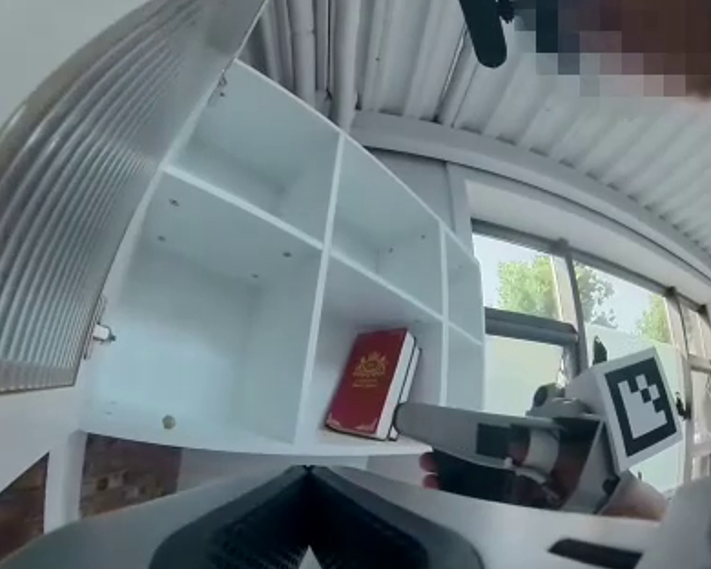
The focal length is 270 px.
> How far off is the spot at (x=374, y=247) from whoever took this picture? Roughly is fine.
962 millimetres
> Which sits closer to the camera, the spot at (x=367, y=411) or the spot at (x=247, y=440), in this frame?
the spot at (x=247, y=440)
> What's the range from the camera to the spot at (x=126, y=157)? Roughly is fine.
161 millimetres
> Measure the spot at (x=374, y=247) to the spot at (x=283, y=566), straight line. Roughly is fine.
929 millimetres
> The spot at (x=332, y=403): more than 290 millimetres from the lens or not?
yes
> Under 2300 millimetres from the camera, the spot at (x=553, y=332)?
yes
